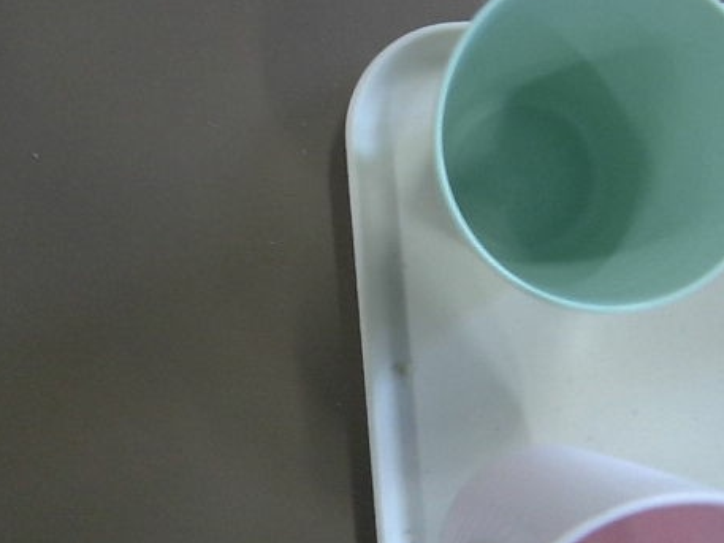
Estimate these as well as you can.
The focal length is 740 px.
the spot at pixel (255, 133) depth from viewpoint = 238 millimeters
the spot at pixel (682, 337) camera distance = 240 millimeters
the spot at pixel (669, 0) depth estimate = 161 millimeters
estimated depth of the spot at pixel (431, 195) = 238 millimeters
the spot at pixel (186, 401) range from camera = 238 millimeters
